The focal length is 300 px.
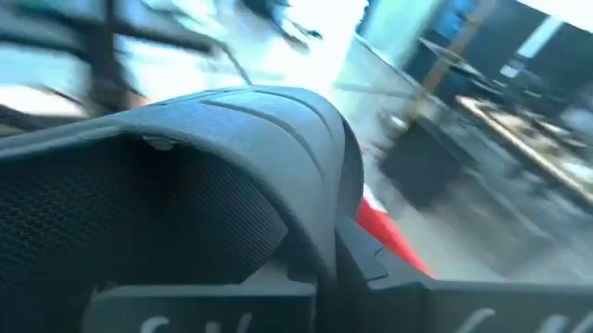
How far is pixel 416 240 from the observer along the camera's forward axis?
2180mm

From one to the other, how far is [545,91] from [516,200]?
118.9 centimetres

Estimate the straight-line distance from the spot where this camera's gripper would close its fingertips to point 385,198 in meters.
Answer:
2.325

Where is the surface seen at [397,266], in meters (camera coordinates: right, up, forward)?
(0.022, -0.021, 0.065)

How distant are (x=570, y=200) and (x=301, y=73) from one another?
2800 mm

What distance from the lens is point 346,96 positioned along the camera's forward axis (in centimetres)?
375.4

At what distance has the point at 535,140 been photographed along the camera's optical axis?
215.4 cm

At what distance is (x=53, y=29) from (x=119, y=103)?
417 millimetres

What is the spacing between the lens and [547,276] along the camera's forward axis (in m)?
2.494

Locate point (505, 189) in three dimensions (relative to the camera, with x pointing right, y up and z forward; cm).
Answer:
(152.1, -14.5, 213.9)

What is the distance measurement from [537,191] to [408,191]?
2.839 ft

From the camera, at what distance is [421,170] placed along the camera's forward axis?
93.85 inches

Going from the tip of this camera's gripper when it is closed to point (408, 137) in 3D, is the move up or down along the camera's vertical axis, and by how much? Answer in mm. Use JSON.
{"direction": "up", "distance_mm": 276}

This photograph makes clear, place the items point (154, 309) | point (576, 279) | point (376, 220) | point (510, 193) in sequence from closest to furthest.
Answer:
point (154, 309) < point (376, 220) < point (510, 193) < point (576, 279)

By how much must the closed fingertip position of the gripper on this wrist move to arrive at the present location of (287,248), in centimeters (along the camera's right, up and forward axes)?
(-1.2, -0.1, -3.6)

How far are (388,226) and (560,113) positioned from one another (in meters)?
2.914

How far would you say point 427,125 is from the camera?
2.373m

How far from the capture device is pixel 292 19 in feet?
14.887

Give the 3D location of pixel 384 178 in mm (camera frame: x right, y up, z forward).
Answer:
(803, -80, 2652)

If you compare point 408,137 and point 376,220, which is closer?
point 376,220

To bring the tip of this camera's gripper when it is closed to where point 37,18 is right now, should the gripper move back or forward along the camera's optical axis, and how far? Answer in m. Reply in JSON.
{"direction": "forward", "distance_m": 0.701}

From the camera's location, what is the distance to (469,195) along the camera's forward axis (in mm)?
2573

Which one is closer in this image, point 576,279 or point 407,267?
point 407,267

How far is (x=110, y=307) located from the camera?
1.37 inches

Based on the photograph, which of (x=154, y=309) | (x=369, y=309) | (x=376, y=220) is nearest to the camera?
(x=154, y=309)

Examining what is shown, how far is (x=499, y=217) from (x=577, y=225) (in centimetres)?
49.5

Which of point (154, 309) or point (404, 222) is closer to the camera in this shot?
point (154, 309)
